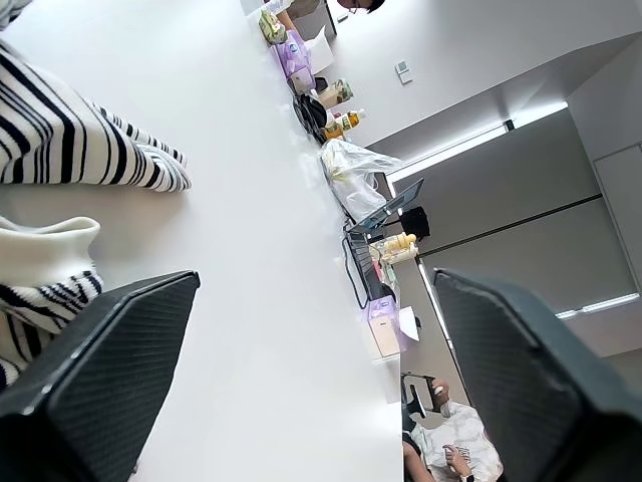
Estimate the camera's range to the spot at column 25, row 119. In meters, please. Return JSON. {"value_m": 0.113}
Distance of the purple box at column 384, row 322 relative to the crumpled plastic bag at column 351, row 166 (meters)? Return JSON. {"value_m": 0.453}
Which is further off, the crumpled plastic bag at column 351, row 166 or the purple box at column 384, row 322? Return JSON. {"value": "crumpled plastic bag"}
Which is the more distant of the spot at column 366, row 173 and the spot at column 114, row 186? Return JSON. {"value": "spot at column 366, row 173"}
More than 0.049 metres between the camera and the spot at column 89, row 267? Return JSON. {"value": true}
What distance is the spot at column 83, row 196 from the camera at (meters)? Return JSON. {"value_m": 0.157}
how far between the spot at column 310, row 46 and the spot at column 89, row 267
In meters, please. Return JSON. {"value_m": 0.949}
